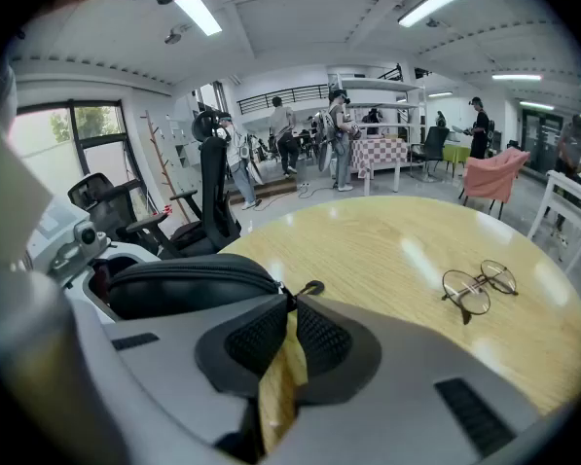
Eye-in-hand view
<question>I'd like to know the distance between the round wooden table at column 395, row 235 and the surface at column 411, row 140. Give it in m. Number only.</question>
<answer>4.2</answer>
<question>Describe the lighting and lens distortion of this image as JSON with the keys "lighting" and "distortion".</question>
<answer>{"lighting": "bright, with ceiling lights and daylight from windows", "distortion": "wide-angle fisheye with dark corners"}</answer>
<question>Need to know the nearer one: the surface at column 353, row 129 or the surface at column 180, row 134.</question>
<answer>surface at column 353, row 129</answer>
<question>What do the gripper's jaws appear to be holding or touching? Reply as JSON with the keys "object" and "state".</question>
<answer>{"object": "black case with a zip", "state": "its end or pull tab appears to be at the tips of the jaws"}</answer>
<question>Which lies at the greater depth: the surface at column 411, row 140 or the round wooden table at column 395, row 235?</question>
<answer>surface at column 411, row 140</answer>
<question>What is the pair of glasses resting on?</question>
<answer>The glasses are resting on the round, light wooden table.</answer>
